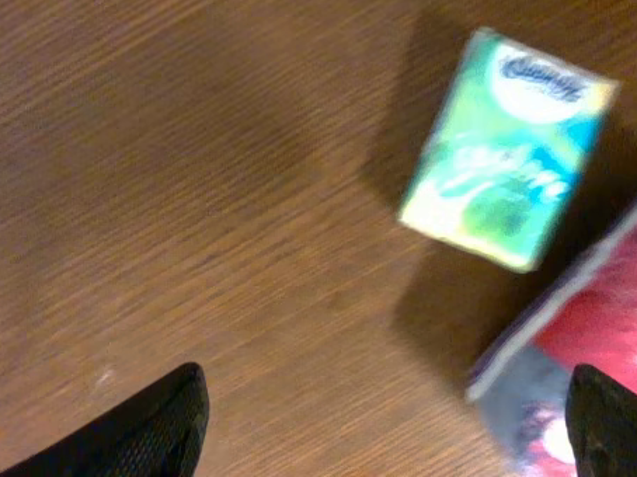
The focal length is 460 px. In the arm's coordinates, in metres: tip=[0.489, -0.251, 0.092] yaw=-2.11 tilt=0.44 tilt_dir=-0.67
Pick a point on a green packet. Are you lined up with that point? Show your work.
Green packet: at (515, 131)
Where the gripper would land: (369, 308)
Offset right in the picture ~ 0.051 m
Offset up in the picture ~ 0.068 m
Picture right, in the arm's axes = (cos(yaw), sin(yaw)) = (cos(-2.11), sin(-2.11)) = (-0.513, -0.858)
Picture up, in the arm's axes = (-sin(yaw), cos(yaw)) = (0.858, -0.513)
Move = offset right * picture right + offset up * picture up = 0.051 * (-0.513, -0.858) + 0.068 * (0.858, -0.513) = (0.032, -0.079) m
Target = tip + move = (0.489, -0.251) + (0.032, -0.079) = (0.521, -0.330) m
Length of the move = sqrt(0.032**2 + (-0.079)**2) = 0.085 m
Lined up (within 0.02 m)? 0.085 >= 0.02, so no
